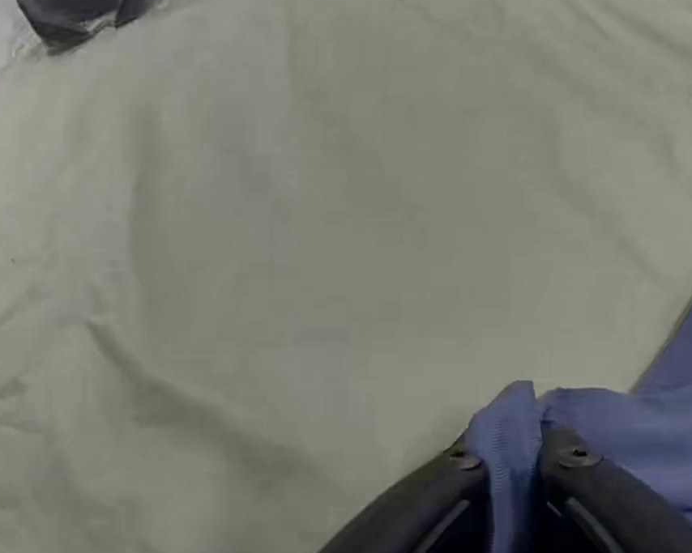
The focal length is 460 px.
The point at [519, 39] is further than the point at [566, 513] by how much?
=> 176 mm
The point at [108, 278] is further than the point at [553, 295] by how much?
=> 49 mm
The point at [533, 182] is further than the point at [689, 242] by how much?
=> 35 mm
What distance separates the point at [224, 406] from the camera?
=> 153 mm
